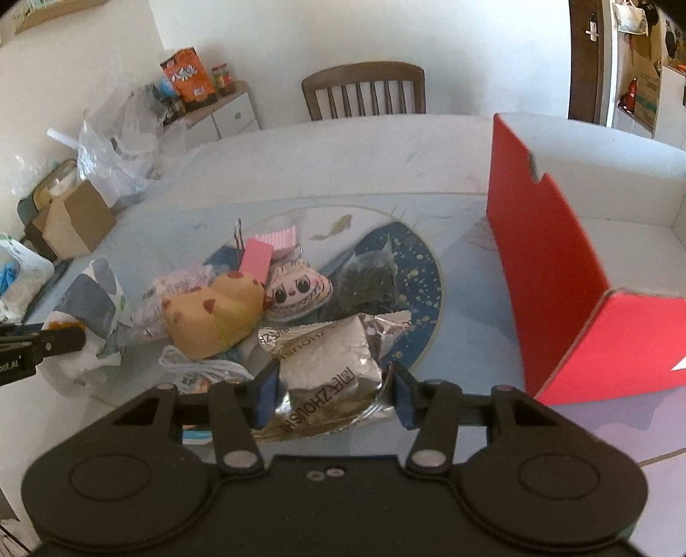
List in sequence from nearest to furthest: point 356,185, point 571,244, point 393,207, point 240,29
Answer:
point 571,244 < point 393,207 < point 356,185 < point 240,29

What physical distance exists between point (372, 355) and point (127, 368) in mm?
248

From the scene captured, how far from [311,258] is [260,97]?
1.175 m

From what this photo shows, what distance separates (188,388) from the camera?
0.686 ft

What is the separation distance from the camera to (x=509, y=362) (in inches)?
7.53

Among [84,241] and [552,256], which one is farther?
[84,241]

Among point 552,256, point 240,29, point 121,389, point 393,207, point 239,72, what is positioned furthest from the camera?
point 239,72

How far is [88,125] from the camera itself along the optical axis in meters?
0.386

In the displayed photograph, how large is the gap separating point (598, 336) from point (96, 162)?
69.6 cm

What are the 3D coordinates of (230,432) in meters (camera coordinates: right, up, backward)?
(-0.024, -0.031, -0.064)

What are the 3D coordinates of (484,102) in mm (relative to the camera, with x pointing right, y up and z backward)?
(559, 724, -961)

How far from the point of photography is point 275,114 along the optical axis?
1.183 meters

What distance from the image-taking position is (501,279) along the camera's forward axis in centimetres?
23.9

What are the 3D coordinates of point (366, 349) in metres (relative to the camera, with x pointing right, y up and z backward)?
(0.012, -0.024, -0.134)

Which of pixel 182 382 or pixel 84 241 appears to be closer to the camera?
pixel 182 382

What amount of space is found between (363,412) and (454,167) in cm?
35.4

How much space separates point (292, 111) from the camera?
1163 millimetres

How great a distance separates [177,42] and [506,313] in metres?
1.537

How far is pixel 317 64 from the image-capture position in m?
0.988

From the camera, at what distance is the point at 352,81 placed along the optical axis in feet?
3.242

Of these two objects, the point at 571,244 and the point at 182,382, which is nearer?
the point at 571,244

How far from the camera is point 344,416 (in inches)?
4.93

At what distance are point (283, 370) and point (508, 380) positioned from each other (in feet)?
0.482
